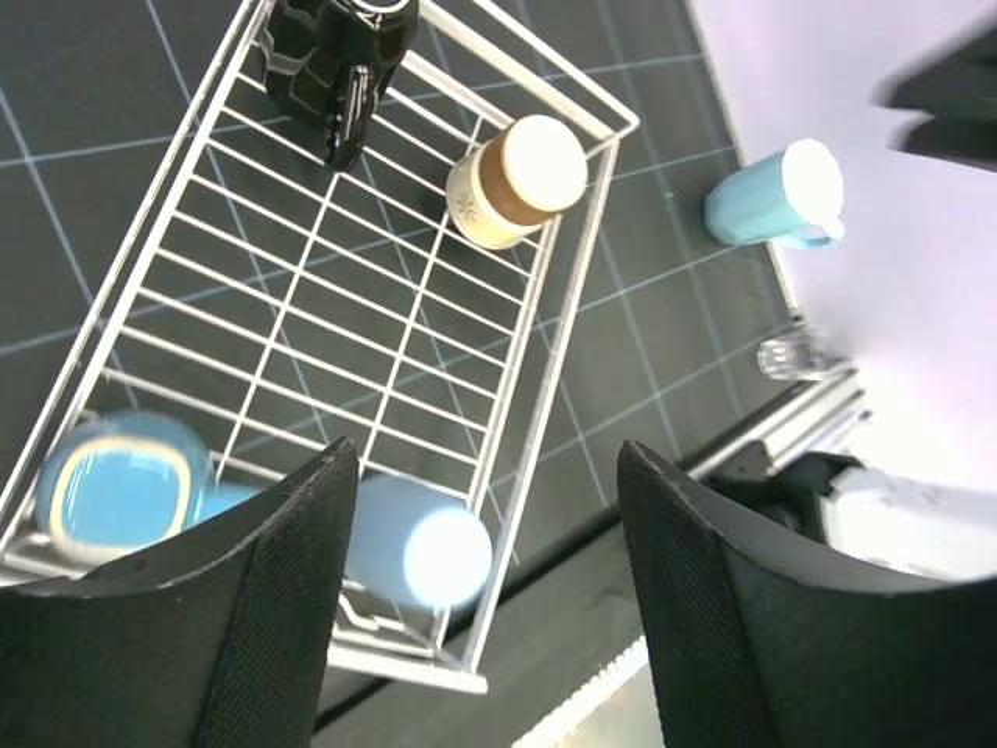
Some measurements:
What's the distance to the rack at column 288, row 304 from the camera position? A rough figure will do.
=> 44 cm
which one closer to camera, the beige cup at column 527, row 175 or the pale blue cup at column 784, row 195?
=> the beige cup
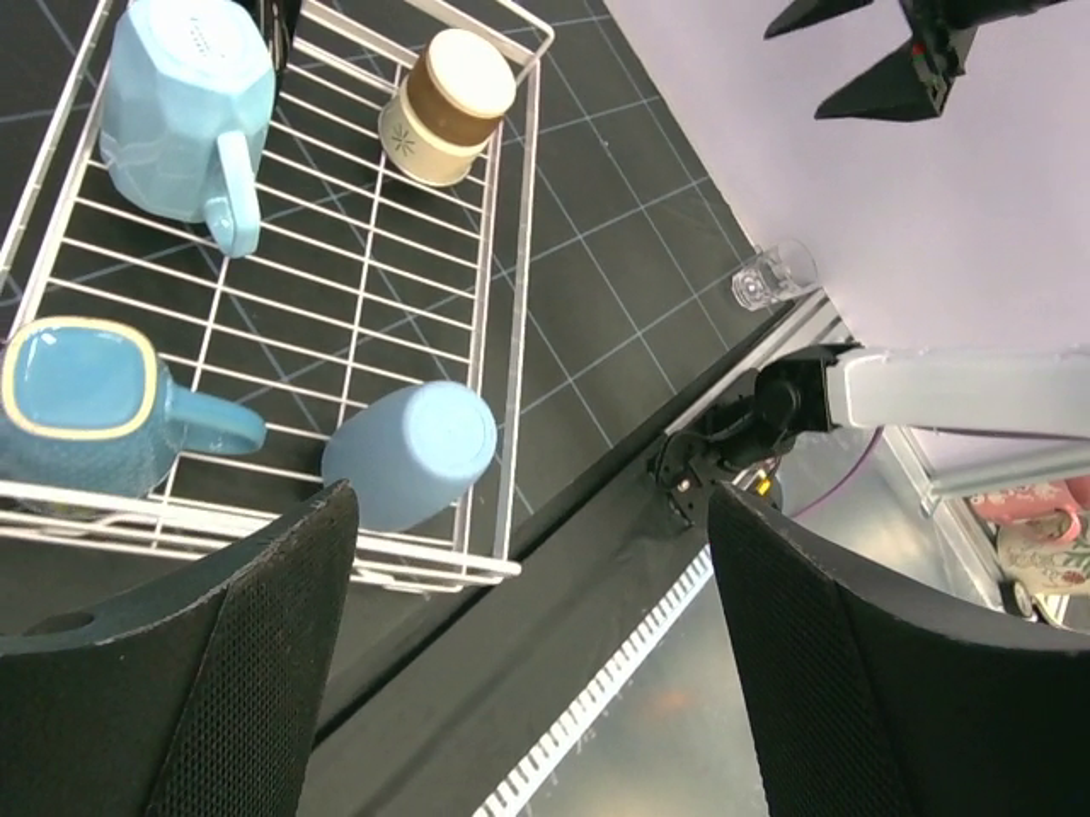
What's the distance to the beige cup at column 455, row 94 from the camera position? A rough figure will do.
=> 43 cm
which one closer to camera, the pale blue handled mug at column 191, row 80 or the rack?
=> the pale blue handled mug
